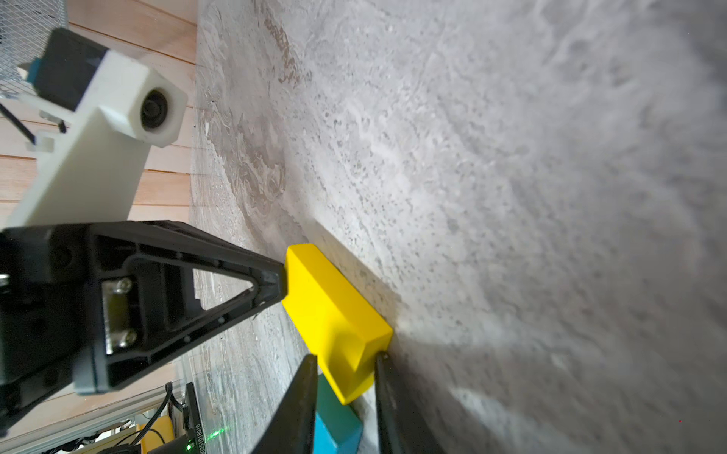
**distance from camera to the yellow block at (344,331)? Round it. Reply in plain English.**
The photo places the yellow block at (344,331) at a depth of 9 cm.

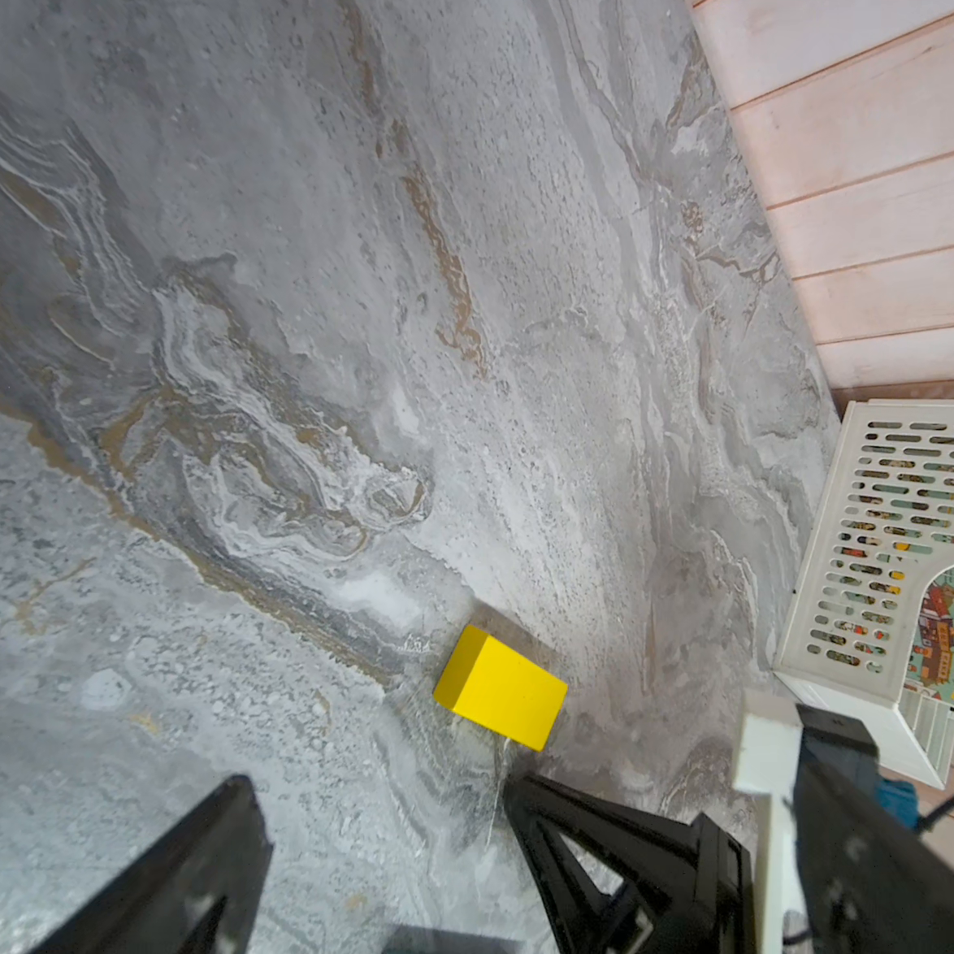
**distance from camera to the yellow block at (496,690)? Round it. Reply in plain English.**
The photo places the yellow block at (496,690) at a depth of 22 cm.

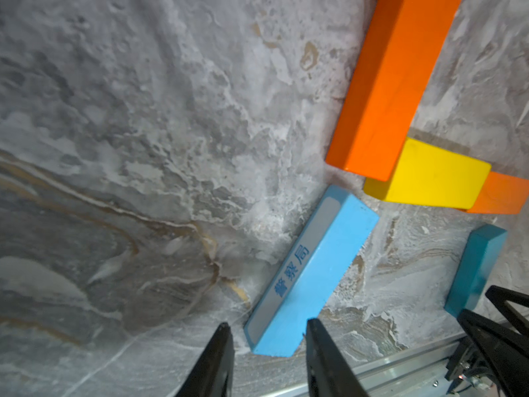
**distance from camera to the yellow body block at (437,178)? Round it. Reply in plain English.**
The photo places the yellow body block at (437,178) at a depth of 12 cm.

